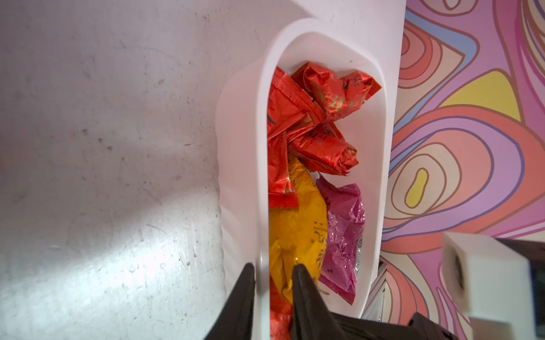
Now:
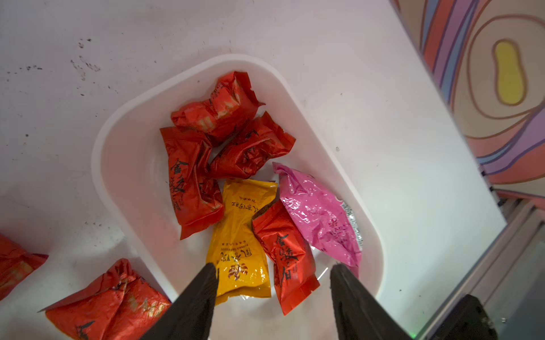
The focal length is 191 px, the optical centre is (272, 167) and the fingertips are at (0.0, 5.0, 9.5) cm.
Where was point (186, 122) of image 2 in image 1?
[321, 85]
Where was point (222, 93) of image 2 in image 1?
[360, 87]
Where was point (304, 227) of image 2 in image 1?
[329, 243]
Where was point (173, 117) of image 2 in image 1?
[311, 69]
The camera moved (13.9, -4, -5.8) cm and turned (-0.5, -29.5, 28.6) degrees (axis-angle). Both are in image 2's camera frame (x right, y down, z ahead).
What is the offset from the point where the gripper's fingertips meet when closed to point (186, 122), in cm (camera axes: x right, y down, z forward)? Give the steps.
In image 1: (321, 85)
Lens distortion: small
Corrected for the turn = (321, 85) rotated by (0.5, 29.5, -28.6) degrees = (383, 18)
Disparity in x = 383 - 186 = 197 px
Pixels from centre = 383 - 272 = 111 px
Depth = (focal length × move right - pixels from centre × move ahead) / disparity = (191 × 13.9 - 111 × (-5.8)) / 197 = (2654.9 - (-643.8)) / 197 = 3298.7 / 197 = 16.7 cm
Right of the camera ≈ -7.5 cm
Down from the camera ≈ -3.7 cm
Offset = (right, down, depth) - fingertips = (-7.5, -3.7, 16.7) - (0.0, 5.0, 9.5) = (-7.5, -8.7, 7.2) cm
Between the fingers? no
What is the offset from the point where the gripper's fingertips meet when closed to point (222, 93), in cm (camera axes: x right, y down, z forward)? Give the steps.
In image 1: (360, 87)
Lens distortion: small
Corrected for the turn = (360, 87) rotated by (0.5, 29.5, -28.6) degrees = (442, -26)
Disparity in x = 442 - 222 = 220 px
Pixels from centre = 442 - 272 = 170 px
Depth = (focal length × move right - pixels from centre × move ahead) / disparity = (191 × 13.9 - 170 × (-5.8)) / 220 = (2654.9 - (-986)) / 220 = 3640.9 / 220 = 16.5 cm
Right of the camera ≈ -4.3 cm
Down from the camera ≈ -6.0 cm
Offset = (right, down, depth) - fingertips = (-4.3, -6.0, 16.5) - (0.0, 5.0, 9.5) = (-4.3, -11.0, 7.0) cm
Between the fingers? no
